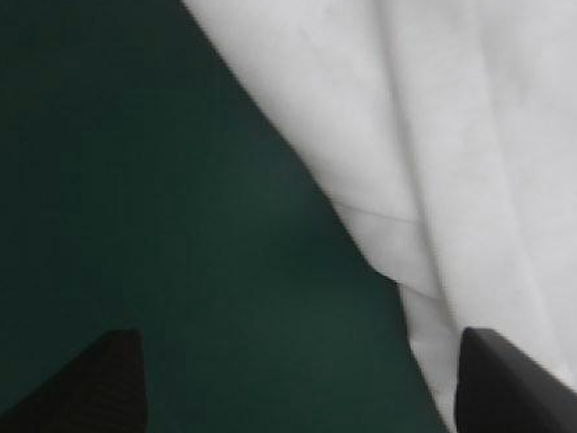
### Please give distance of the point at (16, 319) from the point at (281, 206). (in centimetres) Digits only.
11

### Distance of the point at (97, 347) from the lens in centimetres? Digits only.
11

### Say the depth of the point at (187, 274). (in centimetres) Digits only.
23

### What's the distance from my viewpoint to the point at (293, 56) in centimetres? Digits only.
21

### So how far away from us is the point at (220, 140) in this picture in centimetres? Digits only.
22

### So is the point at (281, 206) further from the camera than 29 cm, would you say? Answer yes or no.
no

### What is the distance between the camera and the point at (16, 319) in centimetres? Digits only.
24

